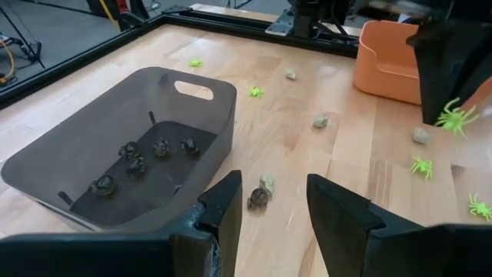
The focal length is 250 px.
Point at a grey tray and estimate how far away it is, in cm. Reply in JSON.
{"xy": [81, 142], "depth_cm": 26.0}
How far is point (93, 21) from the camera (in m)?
2.924
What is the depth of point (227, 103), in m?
0.304
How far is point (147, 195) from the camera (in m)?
0.276
